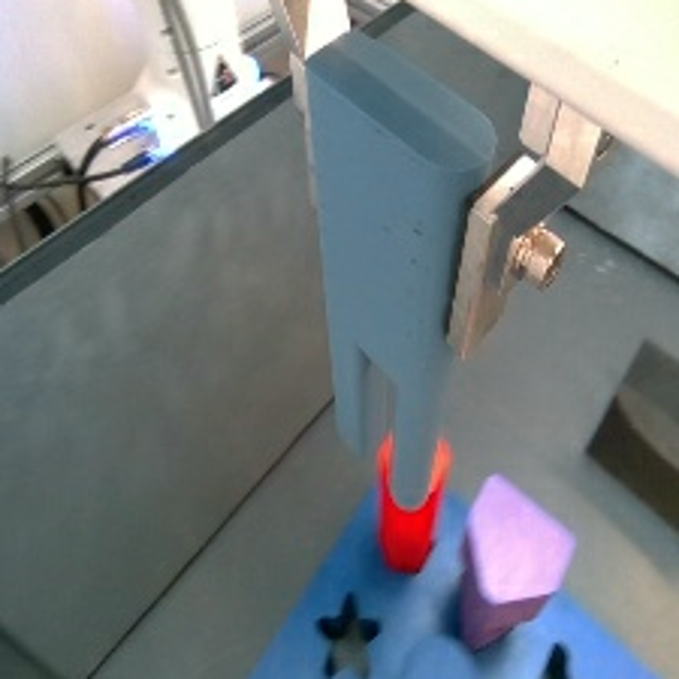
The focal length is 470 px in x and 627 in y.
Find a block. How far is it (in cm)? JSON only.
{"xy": [517, 553], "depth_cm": 25.7}
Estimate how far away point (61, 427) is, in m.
0.352
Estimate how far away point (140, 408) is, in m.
0.381
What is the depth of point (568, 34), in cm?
7.1
